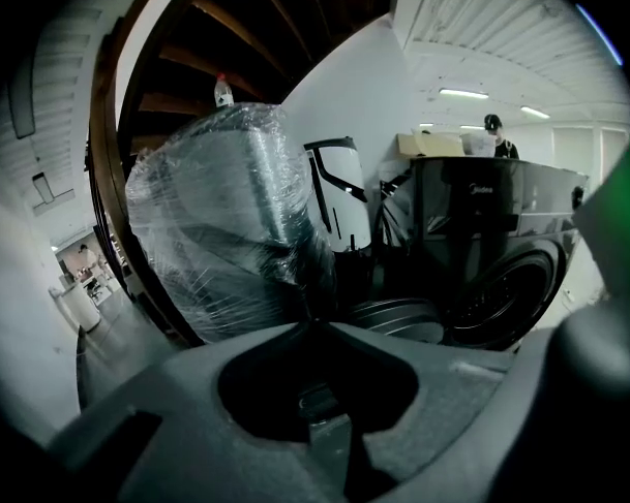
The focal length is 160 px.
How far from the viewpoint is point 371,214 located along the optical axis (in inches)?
49.42

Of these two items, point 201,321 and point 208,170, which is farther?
point 201,321

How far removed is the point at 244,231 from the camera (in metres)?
0.346

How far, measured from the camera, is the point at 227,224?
13.03 inches

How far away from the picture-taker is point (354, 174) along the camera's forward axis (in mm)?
1033

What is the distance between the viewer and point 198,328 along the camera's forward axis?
0.556 meters

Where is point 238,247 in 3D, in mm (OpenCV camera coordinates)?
(-184, -10, 354)

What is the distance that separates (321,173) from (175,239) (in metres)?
0.925

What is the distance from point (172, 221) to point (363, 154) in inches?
59.30

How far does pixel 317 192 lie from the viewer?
3.426ft

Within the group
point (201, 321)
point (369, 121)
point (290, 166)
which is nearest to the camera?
point (290, 166)

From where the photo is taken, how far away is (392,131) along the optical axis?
1.146m

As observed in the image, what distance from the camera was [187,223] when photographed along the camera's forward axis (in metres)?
0.321

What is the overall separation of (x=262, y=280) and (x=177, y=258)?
0.272m

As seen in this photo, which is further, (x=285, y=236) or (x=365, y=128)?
(x=365, y=128)

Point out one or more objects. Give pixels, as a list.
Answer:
- door [397,318]

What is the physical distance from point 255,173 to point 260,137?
0.276 ft

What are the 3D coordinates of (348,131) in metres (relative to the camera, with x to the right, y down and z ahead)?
(0.303, -1.097, 1.200)
